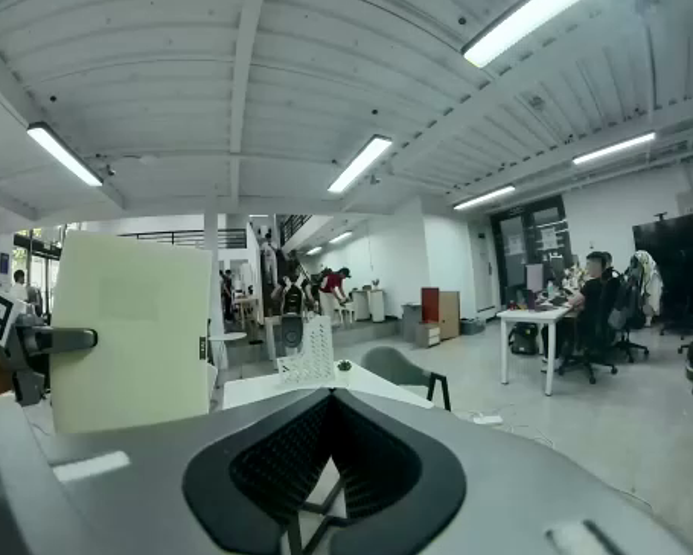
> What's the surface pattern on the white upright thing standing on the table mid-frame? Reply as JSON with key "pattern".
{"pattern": "perforated lattice"}
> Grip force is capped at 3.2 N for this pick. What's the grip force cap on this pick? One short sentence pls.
The grip force is capped at 3.2 N.
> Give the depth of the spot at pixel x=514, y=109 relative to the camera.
About 1.87 metres.
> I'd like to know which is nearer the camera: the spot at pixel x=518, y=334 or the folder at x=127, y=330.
The folder at x=127, y=330.
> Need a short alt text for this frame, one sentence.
A gripper holds a flat pale yellow-green item in an open office with people in the background.
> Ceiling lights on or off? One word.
On
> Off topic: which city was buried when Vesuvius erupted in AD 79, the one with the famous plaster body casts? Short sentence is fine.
It was Pompeii.
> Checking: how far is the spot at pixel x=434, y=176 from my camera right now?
About 3.58 metres.
